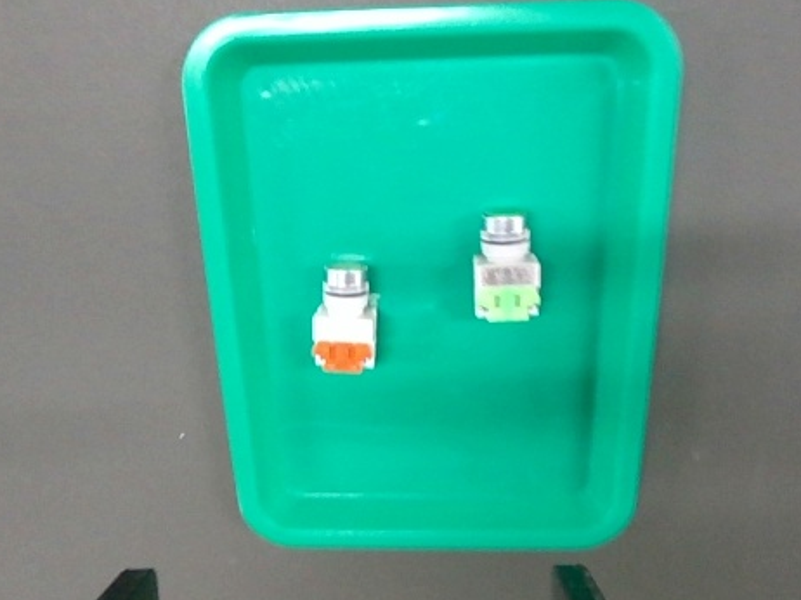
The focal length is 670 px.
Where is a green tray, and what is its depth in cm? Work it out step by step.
Location: (358, 134)
Edge pixels: (432, 7), (432, 547)
Size in pixels = 547 - 7 = 540 px
True size ≈ 33.1 cm
Depth = focal length × true size / size in pixels = 670 × 33.1 / 540 = 41.1 cm
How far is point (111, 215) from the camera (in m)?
0.416
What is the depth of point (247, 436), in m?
0.434
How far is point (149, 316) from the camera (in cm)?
43.9
